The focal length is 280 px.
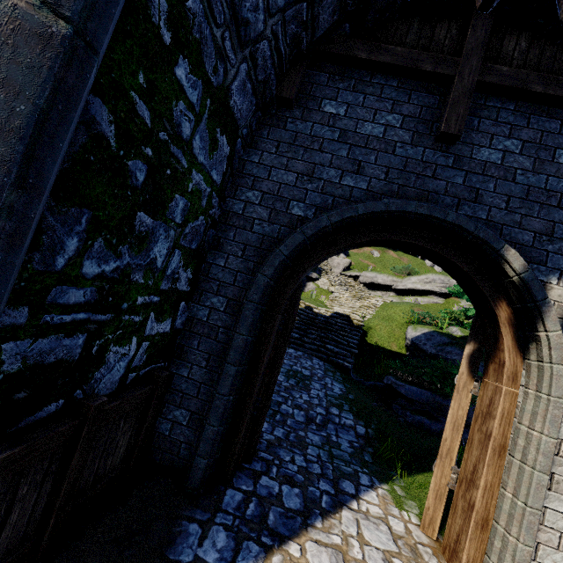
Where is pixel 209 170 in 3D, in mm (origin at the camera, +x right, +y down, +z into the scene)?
(-789, -1225, 3098)

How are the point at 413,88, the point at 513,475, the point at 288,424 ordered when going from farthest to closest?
the point at 288,424
the point at 413,88
the point at 513,475

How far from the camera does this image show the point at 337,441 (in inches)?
226

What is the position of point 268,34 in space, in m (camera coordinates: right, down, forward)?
(-0.13, -2.61, 2.97)

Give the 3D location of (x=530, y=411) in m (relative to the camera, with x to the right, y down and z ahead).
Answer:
(2.70, 1.41, 3.05)

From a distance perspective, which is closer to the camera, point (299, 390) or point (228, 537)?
point (228, 537)

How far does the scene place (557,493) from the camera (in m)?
3.03

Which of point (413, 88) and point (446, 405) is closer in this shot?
point (413, 88)

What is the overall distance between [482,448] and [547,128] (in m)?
3.95

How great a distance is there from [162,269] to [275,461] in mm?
3436

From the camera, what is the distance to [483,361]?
9766mm

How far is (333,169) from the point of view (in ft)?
12.1

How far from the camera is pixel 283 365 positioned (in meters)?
9.20

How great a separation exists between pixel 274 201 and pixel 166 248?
1.59 meters

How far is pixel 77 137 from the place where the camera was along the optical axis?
1554mm

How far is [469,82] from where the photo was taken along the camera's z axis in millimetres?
3354

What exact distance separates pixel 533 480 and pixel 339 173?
3.94 metres

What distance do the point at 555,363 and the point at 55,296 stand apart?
14.7 ft

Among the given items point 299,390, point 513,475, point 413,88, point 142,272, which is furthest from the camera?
point 299,390

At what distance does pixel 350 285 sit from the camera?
24.1m

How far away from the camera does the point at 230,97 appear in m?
3.01

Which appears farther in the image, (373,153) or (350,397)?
(350,397)

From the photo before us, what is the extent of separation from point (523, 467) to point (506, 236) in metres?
2.53
